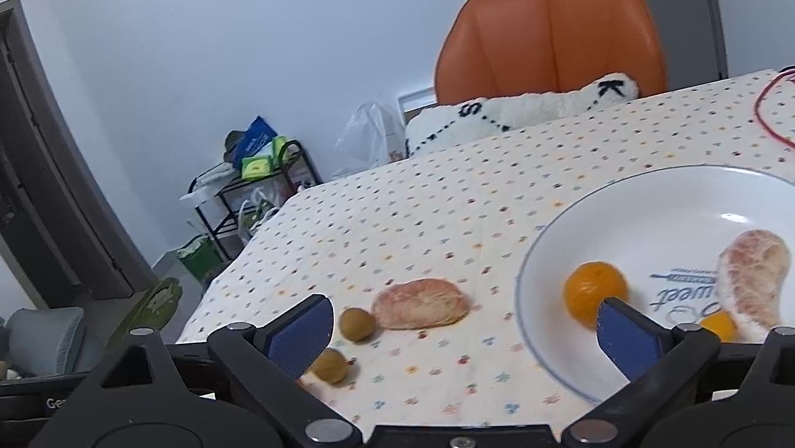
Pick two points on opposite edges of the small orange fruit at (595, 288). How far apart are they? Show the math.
Physical size ≈ 3.7 cm
Edge pixels: (569, 312), (617, 269)
Size in the image = √((617 − 569)² + (312 − 269)²) = 64 px
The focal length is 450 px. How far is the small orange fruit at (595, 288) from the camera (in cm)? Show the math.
Distance from the camera = focal length × physical size / size in the image = 450 × 3.7 / 64 = 26.0 cm
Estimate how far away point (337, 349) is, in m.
0.323
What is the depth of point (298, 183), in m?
1.937
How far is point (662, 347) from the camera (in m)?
0.090
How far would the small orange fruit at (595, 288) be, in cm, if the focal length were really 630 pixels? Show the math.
Distance from the camera = focal length × physical size / size in the image = 630 × 3.7 / 64 = 36.4 cm
